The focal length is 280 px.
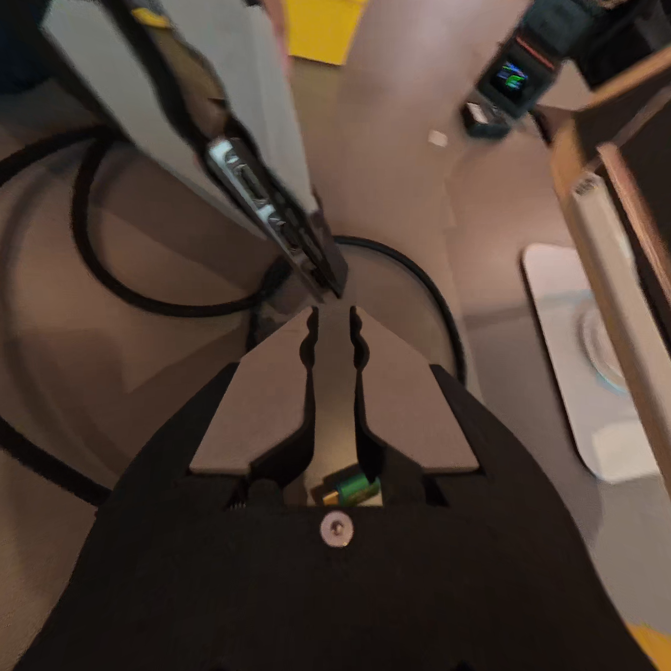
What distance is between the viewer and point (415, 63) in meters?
0.34

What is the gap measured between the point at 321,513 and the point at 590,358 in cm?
31.7

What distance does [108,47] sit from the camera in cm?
10.0

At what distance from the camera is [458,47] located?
0.37m

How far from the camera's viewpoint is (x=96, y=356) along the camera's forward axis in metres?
0.16

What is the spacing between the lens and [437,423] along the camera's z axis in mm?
74

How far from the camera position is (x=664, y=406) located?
0.15 meters

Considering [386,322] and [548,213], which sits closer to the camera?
[386,322]

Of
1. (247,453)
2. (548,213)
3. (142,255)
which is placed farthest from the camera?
(548,213)

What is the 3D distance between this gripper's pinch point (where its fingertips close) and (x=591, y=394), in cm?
26.0

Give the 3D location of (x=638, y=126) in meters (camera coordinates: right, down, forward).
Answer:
(0.195, -0.134, 0.181)

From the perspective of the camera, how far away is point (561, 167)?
208 mm

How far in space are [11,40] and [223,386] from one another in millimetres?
245

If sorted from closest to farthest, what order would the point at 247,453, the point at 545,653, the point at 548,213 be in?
the point at 545,653 < the point at 247,453 < the point at 548,213

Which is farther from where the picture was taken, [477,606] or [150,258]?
[150,258]

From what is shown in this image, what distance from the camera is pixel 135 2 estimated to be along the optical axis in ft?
0.37

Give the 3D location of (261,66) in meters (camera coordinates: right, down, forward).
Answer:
(-0.025, -0.092, 0.096)

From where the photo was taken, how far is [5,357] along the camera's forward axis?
0.15 metres

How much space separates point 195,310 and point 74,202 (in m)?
0.10

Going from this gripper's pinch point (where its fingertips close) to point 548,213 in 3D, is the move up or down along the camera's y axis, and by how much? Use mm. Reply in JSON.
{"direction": "up", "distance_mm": 126}

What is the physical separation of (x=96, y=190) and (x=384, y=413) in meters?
0.23

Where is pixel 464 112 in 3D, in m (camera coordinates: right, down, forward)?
(0.149, -0.257, 0.324)

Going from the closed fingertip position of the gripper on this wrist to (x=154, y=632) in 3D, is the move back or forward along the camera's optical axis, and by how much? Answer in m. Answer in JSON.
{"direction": "back", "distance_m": 0.114}

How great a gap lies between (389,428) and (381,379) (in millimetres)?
19

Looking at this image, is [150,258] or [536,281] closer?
[150,258]

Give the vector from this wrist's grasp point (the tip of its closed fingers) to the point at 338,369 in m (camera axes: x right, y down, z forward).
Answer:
(0.003, 0.038, 0.043)

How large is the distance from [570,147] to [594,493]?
0.27 meters
